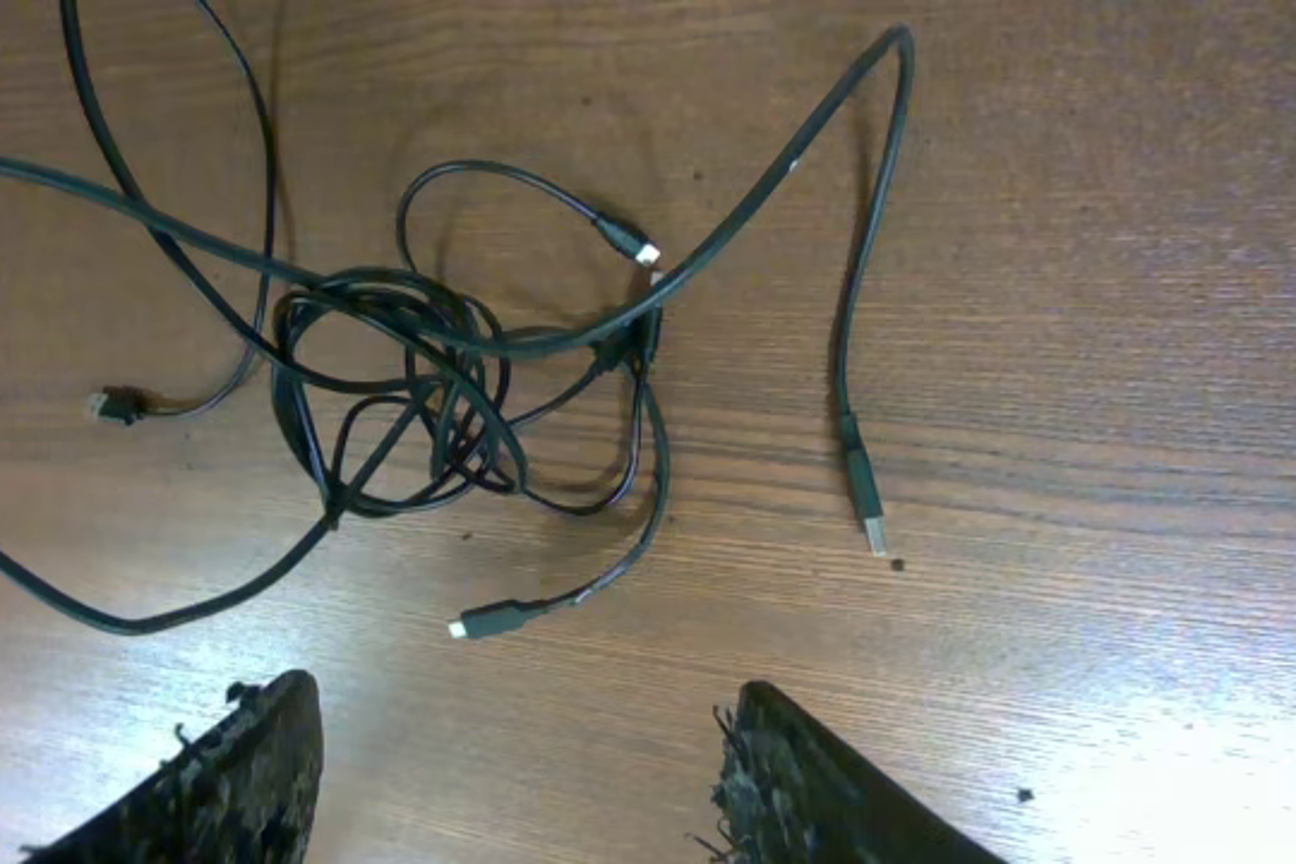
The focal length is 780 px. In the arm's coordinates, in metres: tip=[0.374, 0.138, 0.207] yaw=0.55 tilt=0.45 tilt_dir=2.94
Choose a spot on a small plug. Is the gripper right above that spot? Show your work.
Small plug: pixel (483, 622)
Going straight down, the gripper lands at: (724, 454)
Offset right in the image ≈ -0.098 m
Offset up in the image ≈ -0.078 m
Image right, in the arm's axes = (cos(yaw), sin(yaw)) = (cos(0.55), sin(0.55)) = (0.853, 0.523)
Image up, in the arm's axes = (-sin(yaw), cos(yaw)) = (-0.523, 0.853)
Move = offset right × image right + offset up × image up = -0.098 × (0.853, 0.523) + (-0.078) × (-0.523, 0.853) = (-0.043, -0.118) m
New position = tip + move = (0.374, 0.138) + (-0.043, -0.118) = (0.331, 0.020) m
Distance to move = √((-0.043)² + (-0.118)²) = 0.126 m
Lined up (within 0.02 m)? 0.126 ≥ 0.02, so no
